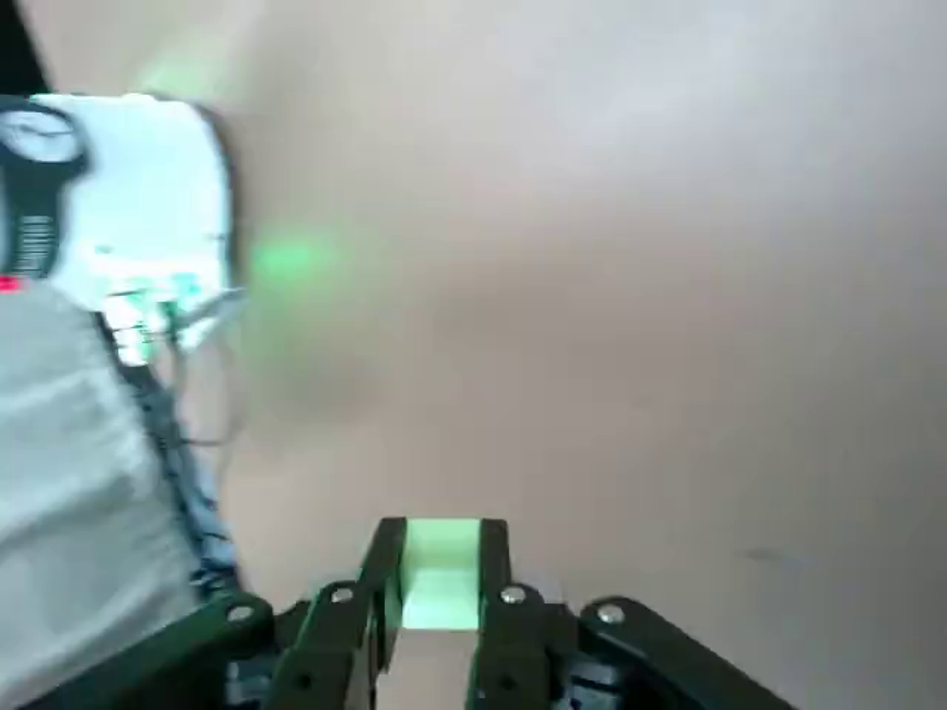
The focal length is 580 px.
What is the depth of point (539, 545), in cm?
34.1
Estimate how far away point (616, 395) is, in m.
0.289
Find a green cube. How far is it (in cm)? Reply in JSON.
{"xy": [441, 589], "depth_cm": 13.3}
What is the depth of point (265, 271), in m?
0.465
